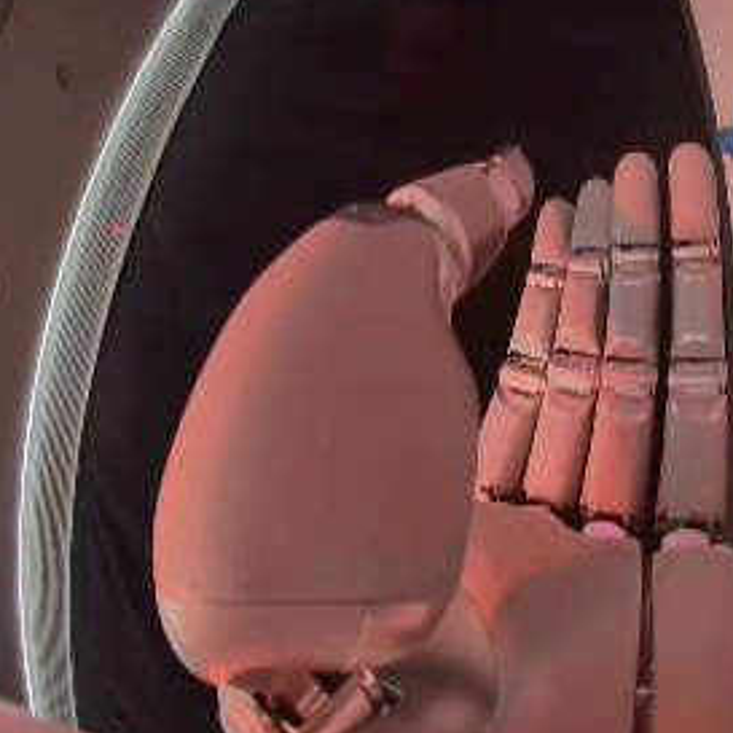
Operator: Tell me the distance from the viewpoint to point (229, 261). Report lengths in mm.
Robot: 993 millimeters
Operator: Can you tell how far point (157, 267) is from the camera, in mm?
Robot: 1201 millimeters
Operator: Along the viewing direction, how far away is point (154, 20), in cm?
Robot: 119.6 centimeters
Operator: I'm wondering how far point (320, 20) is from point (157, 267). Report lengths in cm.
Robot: 87.5 centimeters
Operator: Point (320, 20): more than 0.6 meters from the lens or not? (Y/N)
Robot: Y
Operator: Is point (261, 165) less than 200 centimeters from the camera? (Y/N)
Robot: Y
